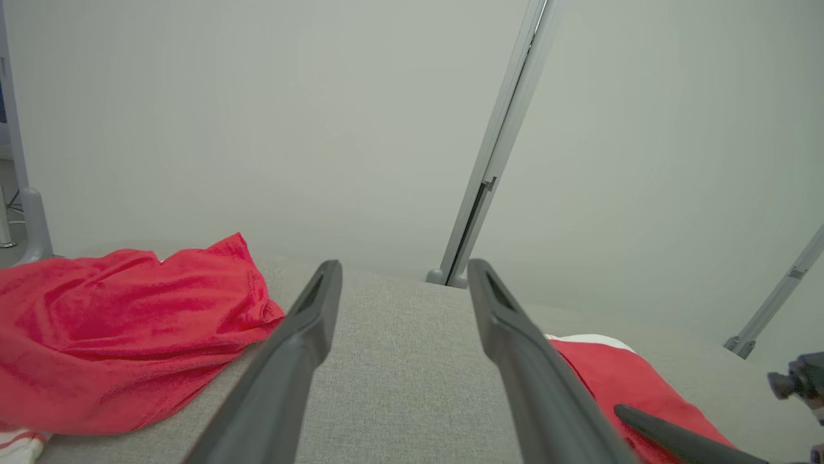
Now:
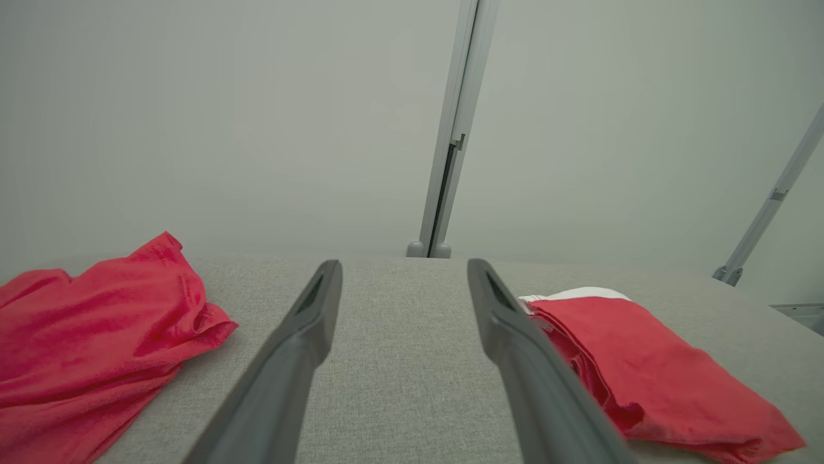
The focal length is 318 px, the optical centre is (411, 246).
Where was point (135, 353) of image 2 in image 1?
[217, 331]
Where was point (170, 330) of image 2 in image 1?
[241, 316]
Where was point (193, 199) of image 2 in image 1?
[242, 202]
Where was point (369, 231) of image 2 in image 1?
[395, 253]
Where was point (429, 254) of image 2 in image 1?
[447, 282]
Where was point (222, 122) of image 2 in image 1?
[281, 139]
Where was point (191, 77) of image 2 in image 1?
[262, 97]
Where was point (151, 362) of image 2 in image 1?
[229, 340]
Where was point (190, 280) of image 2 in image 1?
[255, 277]
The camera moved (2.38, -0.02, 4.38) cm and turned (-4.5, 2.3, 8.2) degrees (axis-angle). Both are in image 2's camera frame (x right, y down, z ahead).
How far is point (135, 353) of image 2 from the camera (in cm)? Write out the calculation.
Same point in image 1: (217, 331)
Lens distortion: too large to triangulate
Estimated depth ≈ 18.4 cm
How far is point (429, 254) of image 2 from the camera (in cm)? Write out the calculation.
Same point in image 1: (447, 282)
Lens distortion: small
Corrected for the turn = (447, 282) rotated by (4.5, -2.3, -8.2) degrees = (437, 252)
Shift in x = 437 − 429 = 8 px, too small to triangulate
Estimated depth ≈ 80.3 cm
